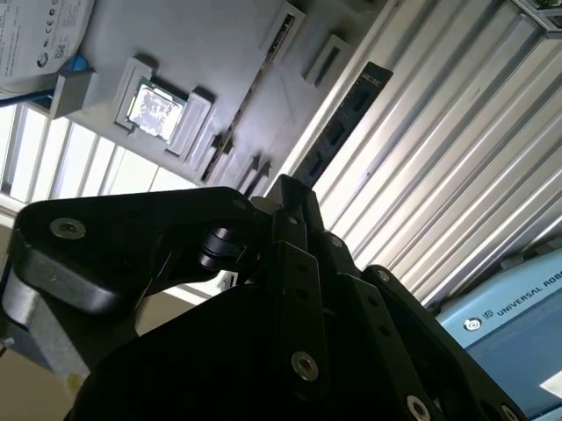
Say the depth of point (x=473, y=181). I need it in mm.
Approx. 304 mm.
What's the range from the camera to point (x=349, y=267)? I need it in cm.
Approx. 11.1 cm.
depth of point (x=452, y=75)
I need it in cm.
Approx. 26.2 cm.
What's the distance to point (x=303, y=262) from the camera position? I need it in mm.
Approx. 94 mm.
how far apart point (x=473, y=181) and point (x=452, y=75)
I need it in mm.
Approx. 96 mm.
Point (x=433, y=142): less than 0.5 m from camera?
Yes.
